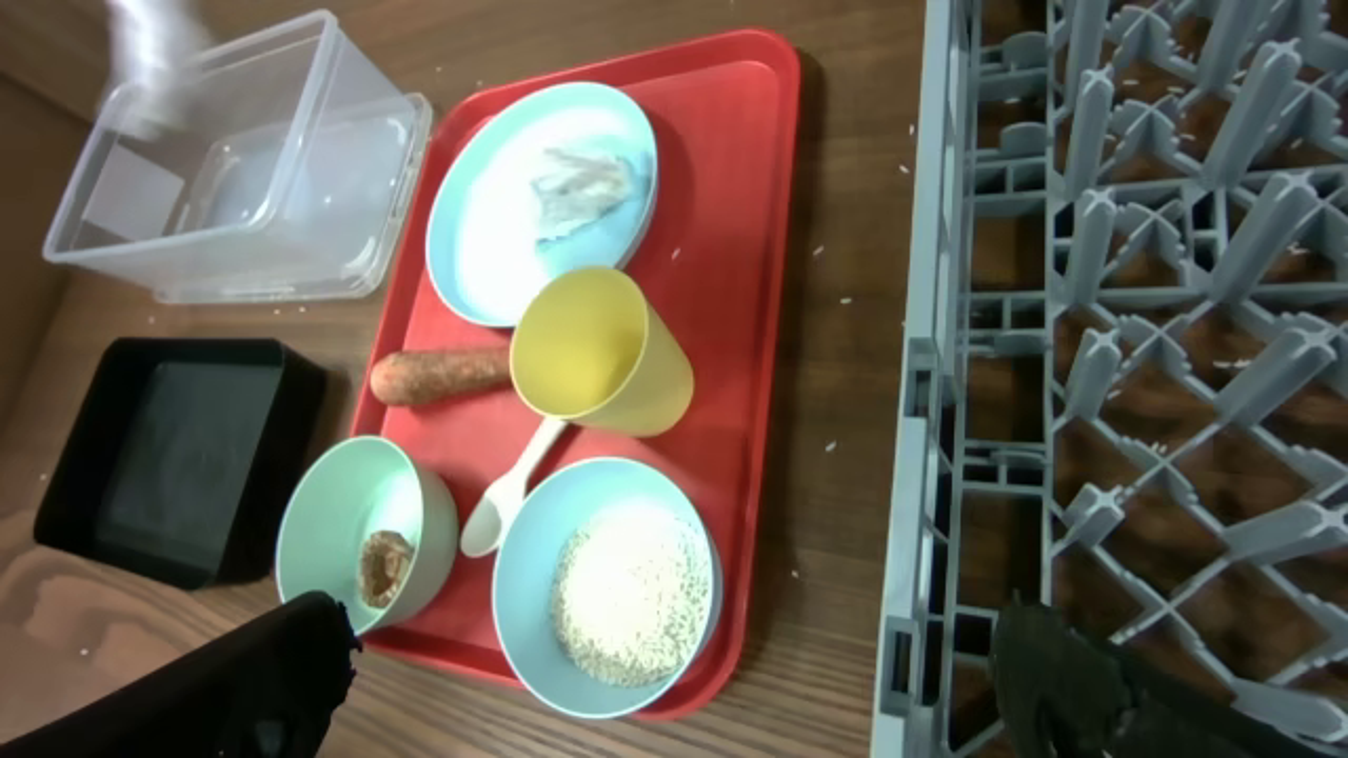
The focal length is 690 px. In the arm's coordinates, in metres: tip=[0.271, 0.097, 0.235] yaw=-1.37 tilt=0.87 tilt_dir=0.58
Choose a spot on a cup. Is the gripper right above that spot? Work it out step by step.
Cup: at (601, 371)
Where the gripper would land: (887, 632)
Offset right in the image ≈ -0.134 m
Offset up in the image ≈ 0.133 m
Image right, in the arm's axes = (cos(yaw), sin(yaw)) = (cos(-1.37), sin(-1.37)) = (0.199, -0.980)
Image up, in the arm's axes = (-sin(yaw), cos(yaw)) = (0.980, 0.199)
Move = offset right × image right + offset up × image up = -0.134 × (0.199, -0.980) + 0.133 × (0.980, 0.199) = (0.104, 0.158) m
Goal = tip + move = (0.271, 0.097) + (0.104, 0.158) = (0.375, 0.255) m
Distance to move = √(0.104² + 0.158²) = 0.189 m
Lined up (within 0.02 m)? 0.189 ≥ 0.02, so no
